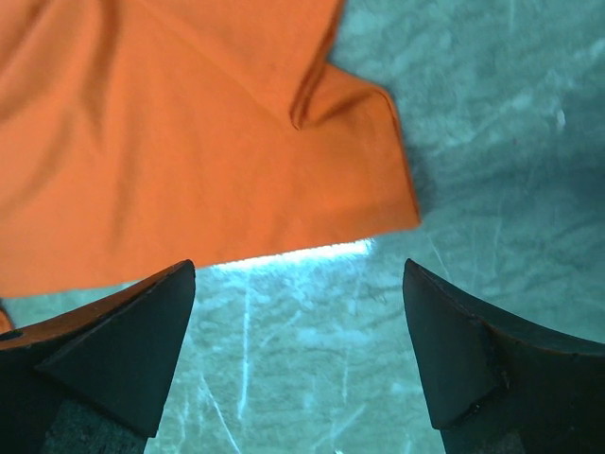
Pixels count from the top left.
Determine how far the end effector tips are from the orange cloth located at x=175, y=130. Use a full sentence.
Right now, the orange cloth located at x=175, y=130 is 14.5 centimetres from the gripper tips.

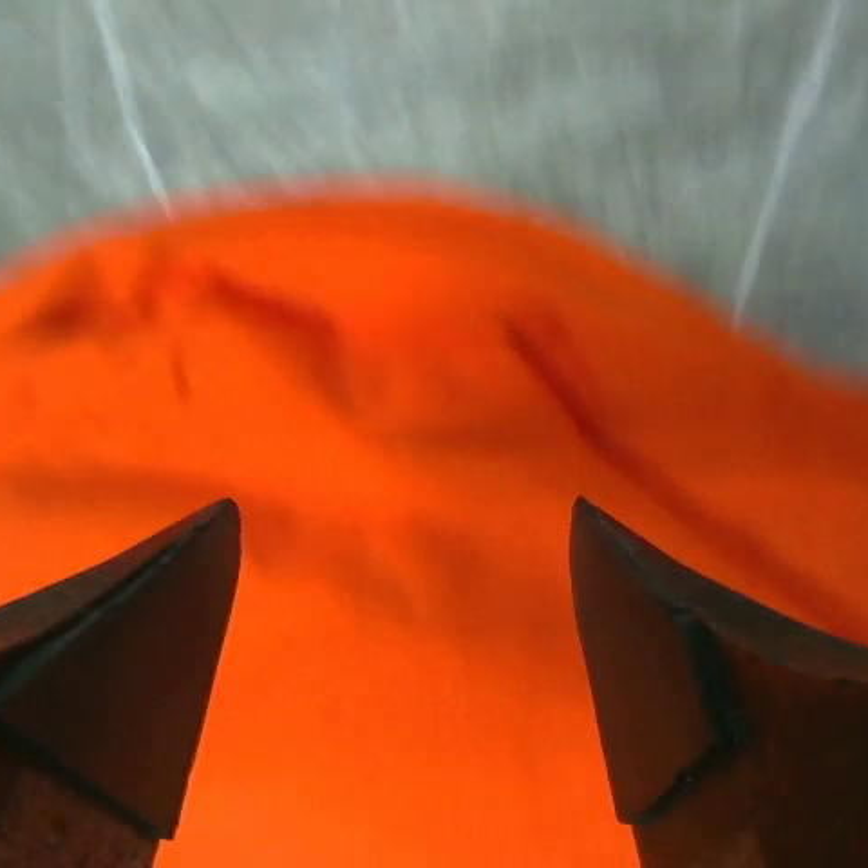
Determine how far the end effector tips are from the orange cloth located at x=402, y=371. Use a full sentence.
Right now, the orange cloth located at x=402, y=371 is 6.9 centimetres from the gripper tips.

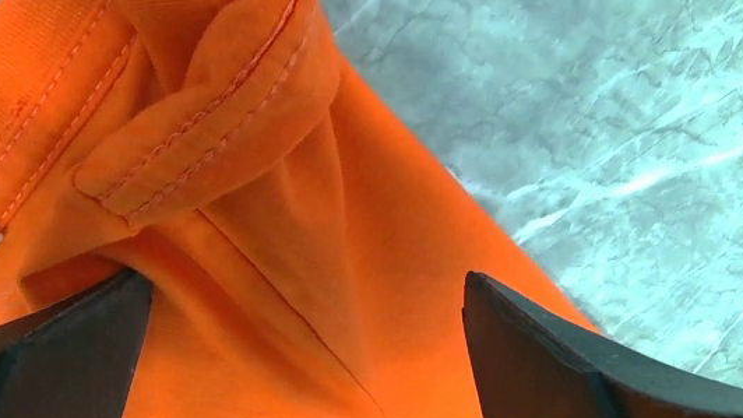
Determine how far the end effector tips are from the orange cloth located at x=155, y=111. Use a full sentence.
Right now, the orange cloth located at x=155, y=111 is 6.0 centimetres from the gripper tips.

